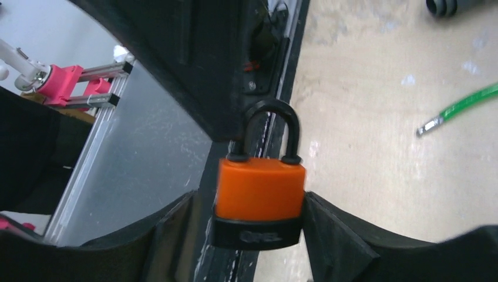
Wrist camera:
gripper tip distance to the lock = 2.5 centimetres
